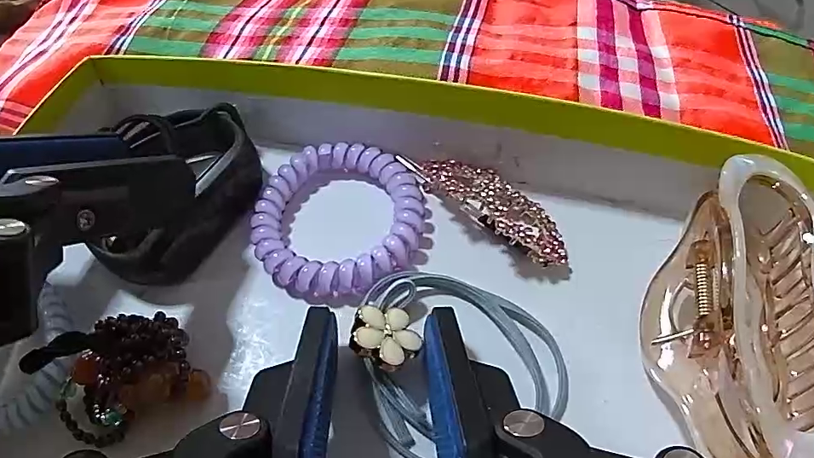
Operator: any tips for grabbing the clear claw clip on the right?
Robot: Grip it gently, since the plastic could crack if squeezed too hard.
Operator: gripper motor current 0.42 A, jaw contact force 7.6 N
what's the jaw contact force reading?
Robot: The jaw contact force is 7.6 N.
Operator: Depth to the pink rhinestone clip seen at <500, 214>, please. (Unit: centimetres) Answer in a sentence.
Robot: The camera sees the pink rhinestone clip seen at <500, 214> at a depth of 14.7 centimetres.
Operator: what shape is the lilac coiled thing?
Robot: It's a round ring made of spiral coils.
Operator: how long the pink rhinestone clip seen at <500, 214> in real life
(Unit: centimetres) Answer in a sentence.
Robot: In the real world, the longest dimension of the pink rhinestone clip seen at <500, 214> is about 5.1 centimetres.
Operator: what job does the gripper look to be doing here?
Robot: picking up a hair tie
